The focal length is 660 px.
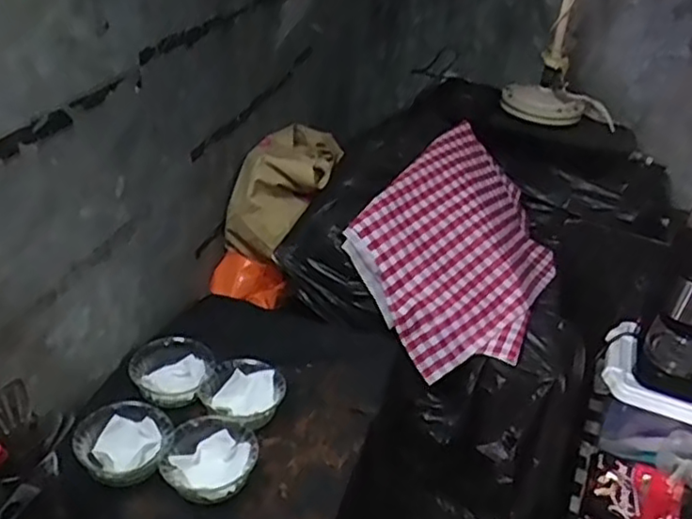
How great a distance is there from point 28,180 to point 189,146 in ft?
1.216

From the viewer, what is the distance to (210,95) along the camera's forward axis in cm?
104.6

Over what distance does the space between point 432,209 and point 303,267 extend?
24.6 cm

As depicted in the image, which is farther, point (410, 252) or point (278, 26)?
point (278, 26)

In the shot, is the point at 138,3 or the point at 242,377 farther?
the point at 242,377

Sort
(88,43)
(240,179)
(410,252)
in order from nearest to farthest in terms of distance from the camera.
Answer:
(88,43)
(410,252)
(240,179)

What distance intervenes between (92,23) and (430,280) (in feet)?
1.990

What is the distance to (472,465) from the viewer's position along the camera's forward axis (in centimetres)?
111.8

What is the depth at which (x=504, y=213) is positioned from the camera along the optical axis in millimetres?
1260

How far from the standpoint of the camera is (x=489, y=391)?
1058 mm

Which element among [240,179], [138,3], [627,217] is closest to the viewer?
[138,3]

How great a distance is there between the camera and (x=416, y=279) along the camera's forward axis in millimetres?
1050

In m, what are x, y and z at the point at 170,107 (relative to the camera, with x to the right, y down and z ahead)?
(-0.249, -0.216, 0.944)

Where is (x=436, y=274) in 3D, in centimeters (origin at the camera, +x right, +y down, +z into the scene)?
(14.7, 2.4, 107.2)

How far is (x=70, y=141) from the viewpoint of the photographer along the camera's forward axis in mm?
726

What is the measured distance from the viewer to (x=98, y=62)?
74.0 centimetres

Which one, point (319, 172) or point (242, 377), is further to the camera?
point (319, 172)

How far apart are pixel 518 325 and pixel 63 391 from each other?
26.87 inches

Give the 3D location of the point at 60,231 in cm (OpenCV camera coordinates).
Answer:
(-31.9, -3.1, 74.3)

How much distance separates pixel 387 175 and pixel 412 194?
0.052 meters

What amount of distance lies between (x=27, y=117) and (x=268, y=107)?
715 millimetres

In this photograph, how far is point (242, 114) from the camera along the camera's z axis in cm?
120.9

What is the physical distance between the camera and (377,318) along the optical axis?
1032 millimetres
